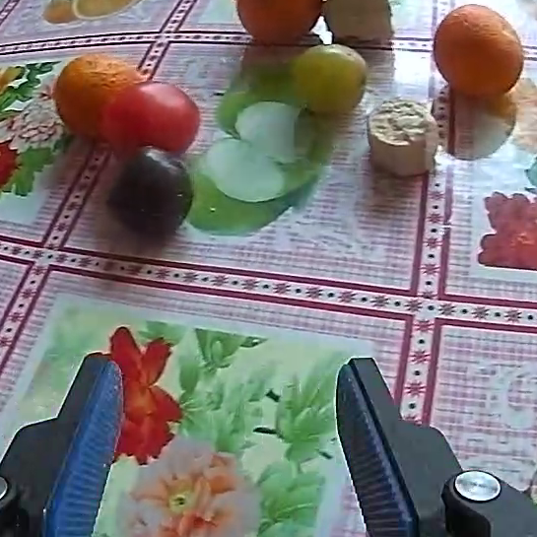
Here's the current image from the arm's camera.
Dragging the dark plum located at (150, 191) to the right in the image: away from the centre or toward the centre?

toward the centre

If a pointer landed on the green fruit located at (327, 76) when it was meant for the red tomato located at (150, 116), which direction would correct it, right or left?

left

Suppose the photo fades out column by column, beginning on the left. Is the red tomato located at (150, 116) gone before the middle of the picture?

yes

If the camera pans left, will the dark plum located at (150, 191) drift toward the middle of the frame?

yes

Tearing strips off a print of this image starting at its top, which of the dark plum located at (150, 191) or the green fruit located at (327, 76) is torn away first?

the green fruit

